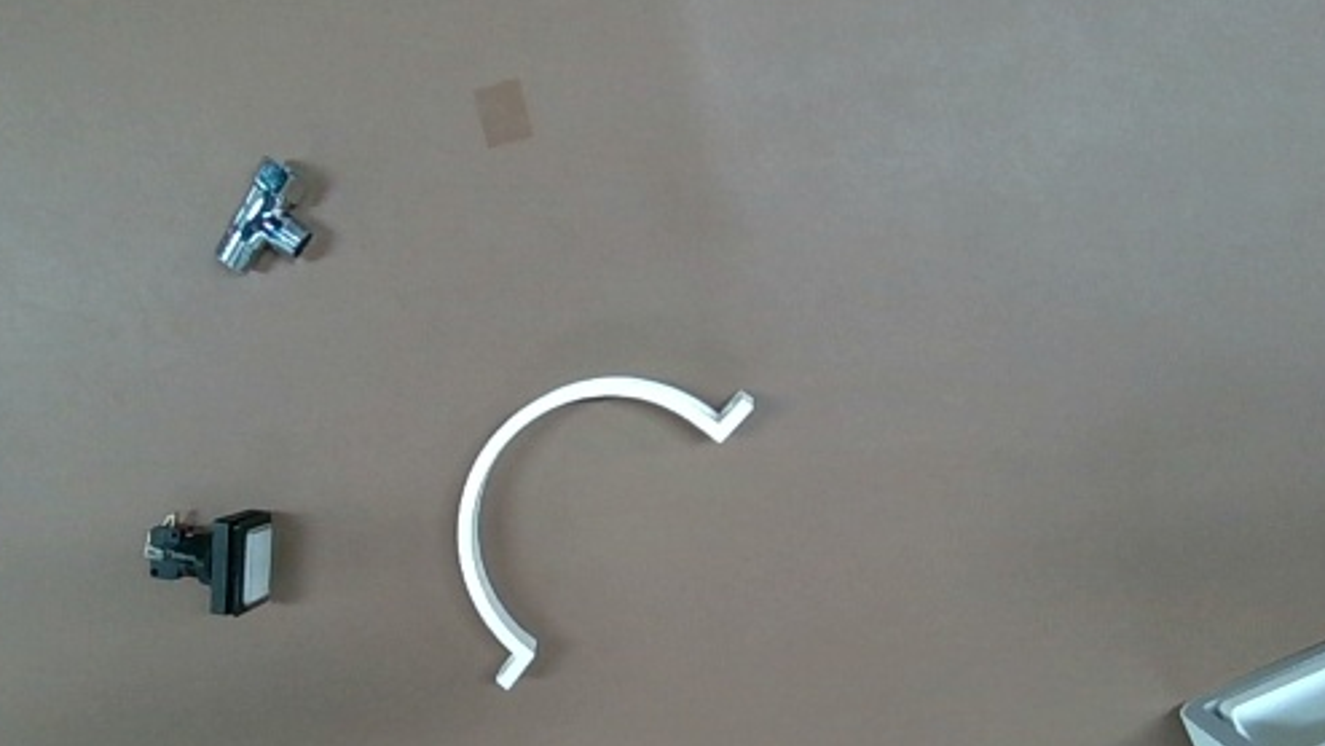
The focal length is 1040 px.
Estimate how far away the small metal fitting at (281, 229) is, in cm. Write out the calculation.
Real size ≈ 3.7 cm
Opposite edges: (240, 208), (306, 243)
Size in the image = sqrt((306 - 240)^2 + (243 - 208)^2) = 75 px
Distance = focal length * real size / size in the image = 1040 * 3.7 / 75 = 51.3 cm
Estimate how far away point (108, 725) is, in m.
0.569
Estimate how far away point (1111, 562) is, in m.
0.551
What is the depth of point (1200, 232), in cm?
52.8
